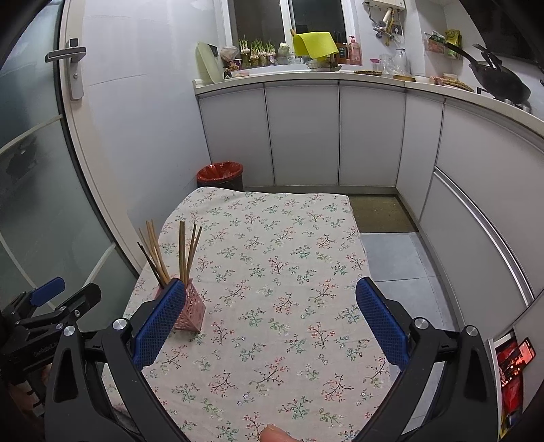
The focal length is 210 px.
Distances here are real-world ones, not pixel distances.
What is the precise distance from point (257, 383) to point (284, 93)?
118.6 cm

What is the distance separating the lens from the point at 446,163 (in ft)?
1.99

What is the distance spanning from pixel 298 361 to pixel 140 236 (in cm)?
68.5

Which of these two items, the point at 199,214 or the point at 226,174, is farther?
the point at 226,174

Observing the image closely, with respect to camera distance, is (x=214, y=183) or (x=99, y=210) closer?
(x=99, y=210)

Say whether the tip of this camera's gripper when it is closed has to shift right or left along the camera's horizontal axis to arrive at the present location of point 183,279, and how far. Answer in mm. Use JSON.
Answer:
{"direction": "left", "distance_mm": 165}

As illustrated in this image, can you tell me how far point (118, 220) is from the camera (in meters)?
0.45

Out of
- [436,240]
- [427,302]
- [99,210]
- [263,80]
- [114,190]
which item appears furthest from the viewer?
[263,80]

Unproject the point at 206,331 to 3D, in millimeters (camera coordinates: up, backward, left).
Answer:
(-230, -382, 138)

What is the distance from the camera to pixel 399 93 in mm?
836

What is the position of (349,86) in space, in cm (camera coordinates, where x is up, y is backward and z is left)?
(71.6, -88.7, -41.1)

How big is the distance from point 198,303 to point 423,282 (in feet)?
2.91

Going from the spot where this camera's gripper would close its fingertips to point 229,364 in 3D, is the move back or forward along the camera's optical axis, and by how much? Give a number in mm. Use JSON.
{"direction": "forward", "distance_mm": 192}

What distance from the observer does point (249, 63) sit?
1.31 m

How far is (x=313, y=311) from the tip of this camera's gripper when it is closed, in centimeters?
32.1

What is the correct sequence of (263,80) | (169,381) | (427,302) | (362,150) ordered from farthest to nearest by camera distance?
(362,150) > (263,80) > (427,302) > (169,381)

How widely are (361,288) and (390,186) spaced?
1.34 metres

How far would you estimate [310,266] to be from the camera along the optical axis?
1.652ft

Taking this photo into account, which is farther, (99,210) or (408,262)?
(408,262)

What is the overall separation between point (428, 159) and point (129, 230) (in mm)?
1209

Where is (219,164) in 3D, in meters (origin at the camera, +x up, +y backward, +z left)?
(0.347, -1.193, 0.313)

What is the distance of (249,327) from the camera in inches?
15.21

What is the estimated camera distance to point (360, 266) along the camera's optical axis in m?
0.48

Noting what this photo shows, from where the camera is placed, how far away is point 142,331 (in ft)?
0.22

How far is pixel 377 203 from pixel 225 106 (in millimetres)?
1098

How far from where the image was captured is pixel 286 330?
0.38 m

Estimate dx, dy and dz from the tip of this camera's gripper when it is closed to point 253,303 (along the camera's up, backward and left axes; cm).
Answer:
(-14.2, -30.5, 4.2)
